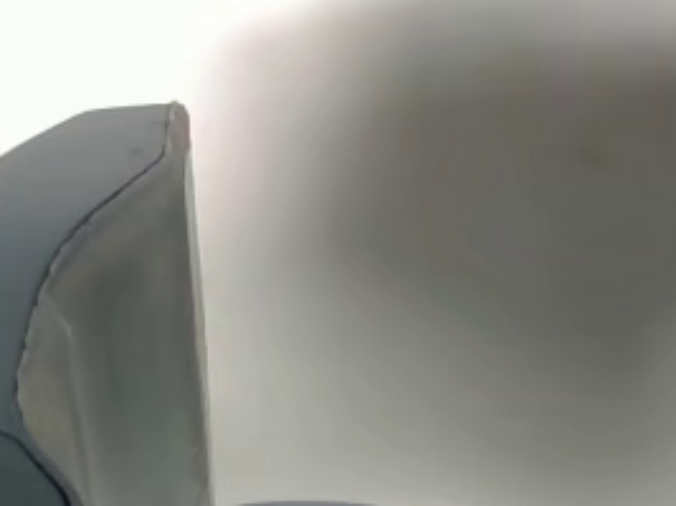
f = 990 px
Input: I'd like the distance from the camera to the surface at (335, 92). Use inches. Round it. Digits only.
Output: 9
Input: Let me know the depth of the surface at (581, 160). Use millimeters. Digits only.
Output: 243
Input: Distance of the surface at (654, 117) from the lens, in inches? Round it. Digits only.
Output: 9
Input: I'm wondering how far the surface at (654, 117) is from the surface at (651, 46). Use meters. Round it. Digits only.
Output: 0.02
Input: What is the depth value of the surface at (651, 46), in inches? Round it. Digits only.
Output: 9
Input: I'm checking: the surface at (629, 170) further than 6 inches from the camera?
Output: yep
